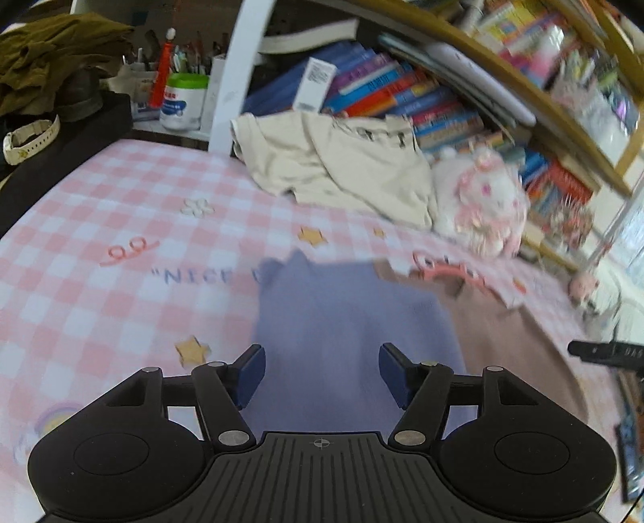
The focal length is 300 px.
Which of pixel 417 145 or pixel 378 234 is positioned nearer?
pixel 378 234

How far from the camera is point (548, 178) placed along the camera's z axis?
20.64 inches

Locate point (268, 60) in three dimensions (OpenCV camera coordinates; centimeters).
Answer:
(-10.0, -39.5, 43.6)

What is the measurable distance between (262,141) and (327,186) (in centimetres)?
11.4

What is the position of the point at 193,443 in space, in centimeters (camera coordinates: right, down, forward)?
(-2.9, 3.7, 5.5)

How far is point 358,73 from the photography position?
16.61 inches

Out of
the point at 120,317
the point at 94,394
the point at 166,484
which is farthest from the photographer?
the point at 120,317

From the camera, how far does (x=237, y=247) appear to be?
298 mm

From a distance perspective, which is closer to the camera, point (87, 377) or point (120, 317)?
point (87, 377)

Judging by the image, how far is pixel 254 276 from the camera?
27.8 cm

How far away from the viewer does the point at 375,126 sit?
45.6 cm

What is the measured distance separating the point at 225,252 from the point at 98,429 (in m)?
0.246

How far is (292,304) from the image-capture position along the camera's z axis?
24.0cm

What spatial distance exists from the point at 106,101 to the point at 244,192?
31.1 centimetres

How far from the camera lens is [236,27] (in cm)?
29.6

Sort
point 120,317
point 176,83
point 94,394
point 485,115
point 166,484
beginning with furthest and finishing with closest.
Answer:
1. point 485,115
2. point 176,83
3. point 120,317
4. point 94,394
5. point 166,484

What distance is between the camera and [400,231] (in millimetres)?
440

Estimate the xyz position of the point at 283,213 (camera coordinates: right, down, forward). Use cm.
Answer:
(-5.0, -8.0, 36.9)

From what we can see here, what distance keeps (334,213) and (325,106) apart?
0.214m

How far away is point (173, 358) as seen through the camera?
0.633 ft

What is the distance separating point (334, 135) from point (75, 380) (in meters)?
0.440

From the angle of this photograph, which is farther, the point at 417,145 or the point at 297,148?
the point at 417,145

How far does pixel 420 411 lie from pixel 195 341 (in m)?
0.185
